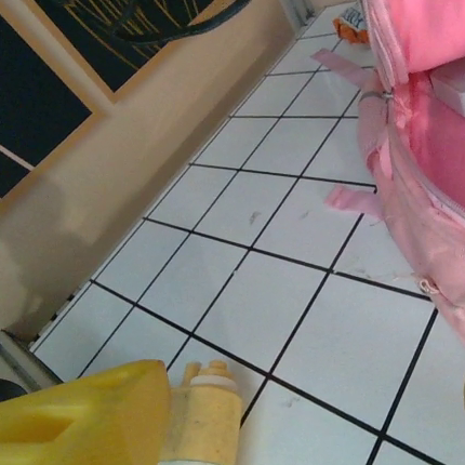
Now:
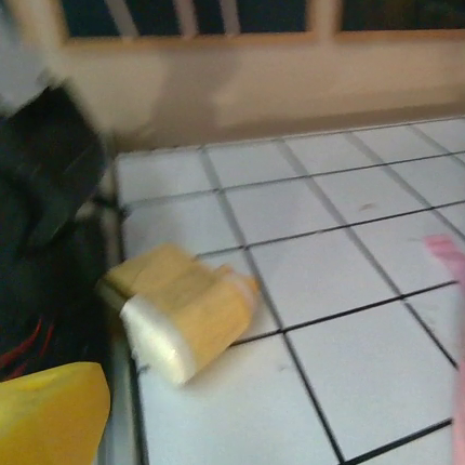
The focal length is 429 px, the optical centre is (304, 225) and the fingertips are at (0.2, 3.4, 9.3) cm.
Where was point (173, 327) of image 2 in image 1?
[188, 462]
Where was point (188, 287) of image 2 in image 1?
[173, 423]
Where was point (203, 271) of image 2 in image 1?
[175, 393]
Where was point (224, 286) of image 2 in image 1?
[197, 393]
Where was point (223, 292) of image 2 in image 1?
[200, 398]
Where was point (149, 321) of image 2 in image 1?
out of view
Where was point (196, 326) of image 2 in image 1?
[203, 443]
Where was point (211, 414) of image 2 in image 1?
out of view
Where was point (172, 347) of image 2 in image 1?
out of view
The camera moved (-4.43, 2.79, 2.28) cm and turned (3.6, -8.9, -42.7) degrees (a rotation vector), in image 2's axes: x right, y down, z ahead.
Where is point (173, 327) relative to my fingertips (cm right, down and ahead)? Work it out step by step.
Same point in image 1: (188, 462)
Lens distortion: small
Without the rotation = (188, 462) rotated by (-3.6, 8.9, 42.7) degrees = (115, 365)
Parallax in x = 115 - 173 = -58 px
Pixels from centre = 115 - 304 = -189 px
Depth = (focal length · move right - pixels from centre · move ahead) / parallax = (429 · (-4.43) - (-189) · 2.28) / (-58) = (-1900.47 - (-430.92)) / (-58) = -1469.55 / (-58) = 25.3 cm
Right of the camera = (x - centre x) · depth / focal length = (173 - 304) · 25.3 / 429 = -7.7 cm
Down from the camera = (y - centre y) · depth / focal length = (327 - 225) · 25.3 / 429 = 6.0 cm
From the fingertips = (right, down, depth) - fingertips = (-7.7, 6.0, 25.3) - (0.2, 3.4, 9.3) = (-7.9, 2.6, 16.0) cm
Between the fingers? no
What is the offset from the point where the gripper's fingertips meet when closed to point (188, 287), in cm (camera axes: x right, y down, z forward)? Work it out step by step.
Same point in image 1: (173, 423)
Lens distortion: small
Without the rotation = (173, 423) rotated by (-3.6, 8.9, 42.7) degrees = (132, 327)
Parallax in x = 132 - 188 = -56 px
Pixels from centre = 132 - 304 = -172 px
Depth = (focal length · move right - pixels from centre · move ahead) / parallax = (429 · (-4.43) - (-172) · 2.28) / (-56) = (-1900.47 - (-392.16)) / (-56) = -1508.31 / (-56) = 26.9 cm
Right of the camera = (x - centre x) · depth / focal length = (188 - 304) · 26.9 / 429 = -7.3 cm
Down from the camera = (y - centre y) · depth / focal length = (287 - 225) · 26.9 / 429 = 3.9 cm
From the fingertips = (right, down, depth) - fingertips = (-7.3, 3.9, 26.9) - (0.2, 3.4, 9.3) = (-7.5, 0.5, 17.6) cm
Between the fingers? no
